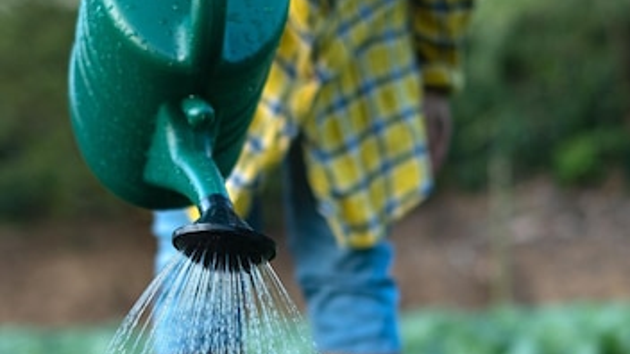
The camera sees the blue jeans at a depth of 2.46 m.
